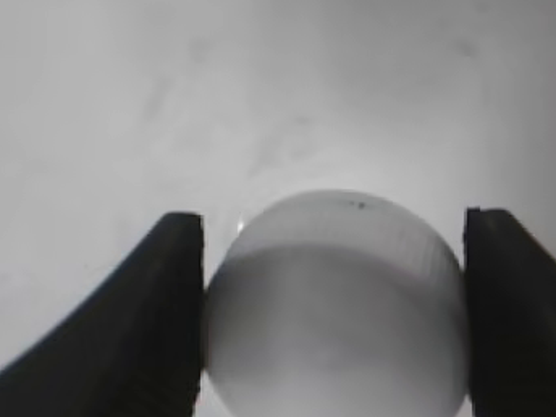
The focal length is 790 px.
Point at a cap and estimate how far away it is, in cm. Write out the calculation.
Position in the image: (335, 327)
Opposite edges: (204, 328), (466, 328)
Apparent span = 466 - 204 = 262 px
True span ~ 3.6 cm
Distance from the camera = focal length * true span / apparent span = 790 * 3.6 / 262 = 10.9 cm
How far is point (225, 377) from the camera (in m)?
0.11
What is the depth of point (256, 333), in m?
0.11
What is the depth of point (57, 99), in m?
0.18
